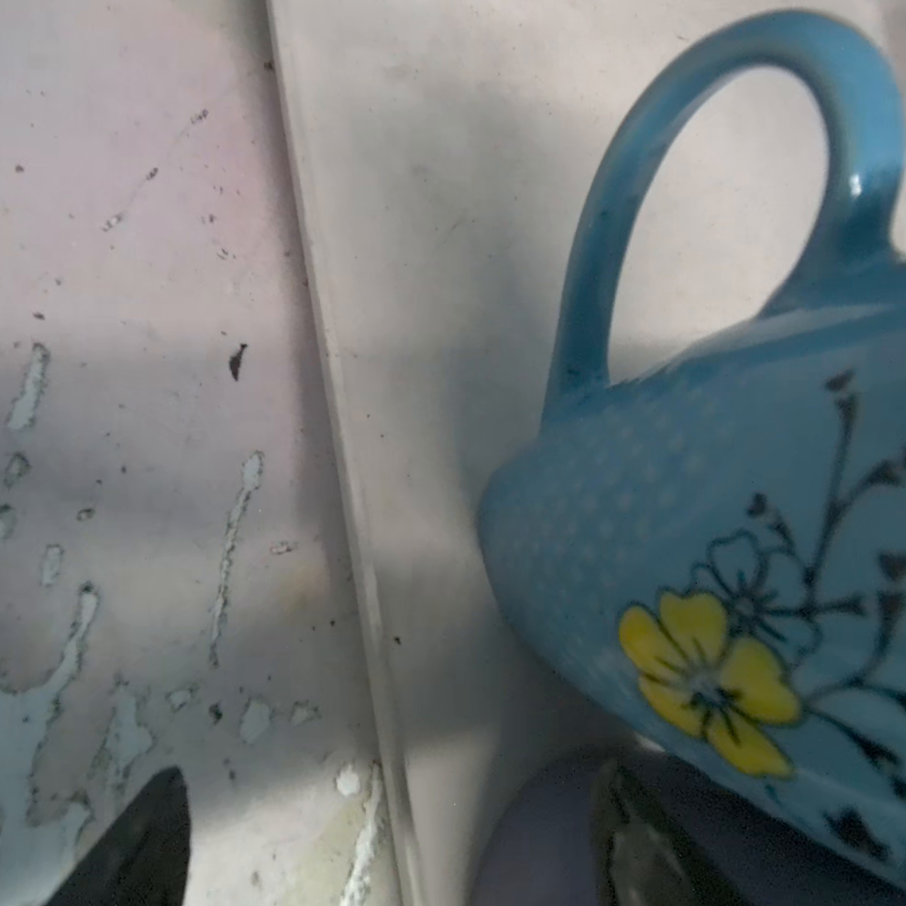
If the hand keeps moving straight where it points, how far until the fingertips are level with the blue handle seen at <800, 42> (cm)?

3.5cm

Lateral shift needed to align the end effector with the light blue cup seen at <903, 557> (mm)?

right 51mm

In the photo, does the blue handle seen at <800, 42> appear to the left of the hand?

no

